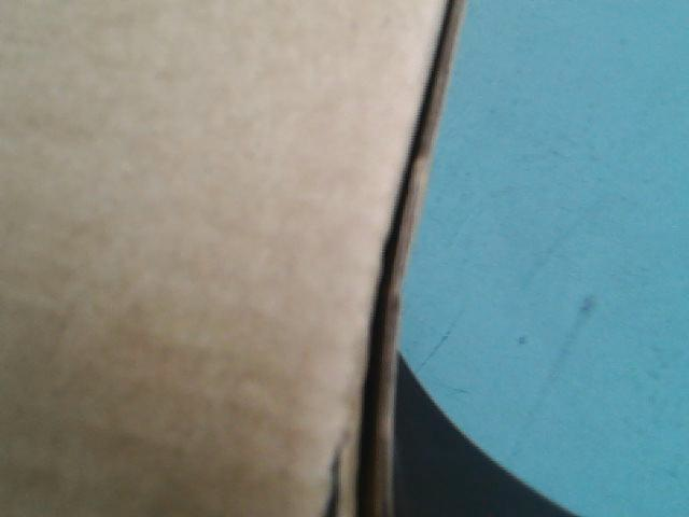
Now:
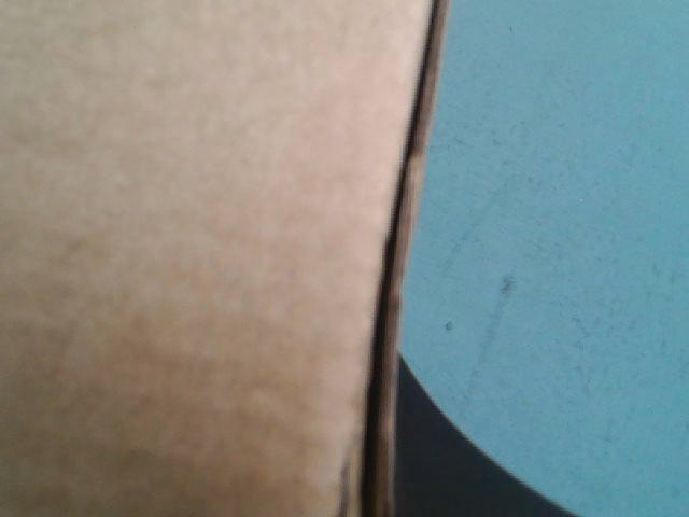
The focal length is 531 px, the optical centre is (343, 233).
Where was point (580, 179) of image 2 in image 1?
[677, 205]
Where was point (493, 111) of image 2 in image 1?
[593, 124]
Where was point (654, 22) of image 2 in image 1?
out of view
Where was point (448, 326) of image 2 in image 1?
[521, 340]
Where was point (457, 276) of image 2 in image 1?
[536, 289]
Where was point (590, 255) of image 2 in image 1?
[678, 285]
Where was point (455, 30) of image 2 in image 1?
[563, 37]
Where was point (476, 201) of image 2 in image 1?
[565, 216]
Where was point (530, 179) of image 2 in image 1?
[624, 199]
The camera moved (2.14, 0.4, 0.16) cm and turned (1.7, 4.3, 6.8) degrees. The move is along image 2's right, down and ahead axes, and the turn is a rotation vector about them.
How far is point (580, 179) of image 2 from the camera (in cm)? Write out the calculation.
Match in image 1: (677, 205)
Lens distortion: small
With the camera's turn undone = (677, 205) rotated by (-1.7, -4.3, -6.8) degrees = (619, 186)
Shift in x = 619 − 580 = 39 px
Pixels from centre = 619 − 343 = 276 px
Depth = (focal length × move right − pixels from centre × move ahead) ÷ shift = (531 × 2.14 − 276 × 0.16) ÷ 39 = (1136.34 − 44.16) ÷ 39 = 1092.18 ÷ 39 = 28.0 cm
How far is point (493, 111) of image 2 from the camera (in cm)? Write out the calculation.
Match in image 1: (593, 124)
Lens distortion: small
With the camera's turn undone = (593, 124) rotated by (-1.7, -4.3, -6.8) degrees = (532, 118)
Shift in x = 532 − 493 = 39 px
Pixels from centre = 532 − 343 = 189 px
Depth = (focal length × move right − pixels from centre × move ahead) ÷ shift = (531 × 2.14 − 189 × 0.16) ÷ 39 = (1136.34 − 30.24) ÷ 39 = 1106.1 ÷ 39 = 28.4 cm
